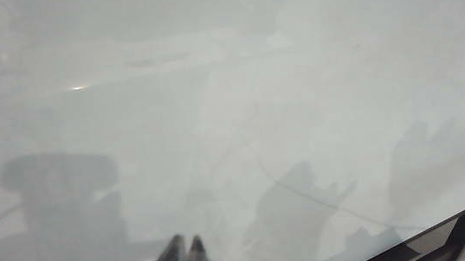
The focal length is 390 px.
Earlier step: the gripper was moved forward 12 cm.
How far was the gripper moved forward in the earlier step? 12 cm
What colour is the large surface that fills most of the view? Pale greyish white
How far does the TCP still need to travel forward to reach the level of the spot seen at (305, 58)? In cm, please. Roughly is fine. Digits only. 28
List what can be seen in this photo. A pale surface, blurry grey shadows or reflections, a small bright glint, a thin faint line, two dark tips at the bottom and a dark edge in the corner.
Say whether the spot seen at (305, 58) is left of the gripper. Nope
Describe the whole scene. A pale, slightly shiny surface fills nearly all of the view, with soft grey shadows or reflections along its lower part. A small bright glint shows towards the upper left, and a dark edge cuts across the bottom right corner. Two small dark tips poke up at the bottom edge.
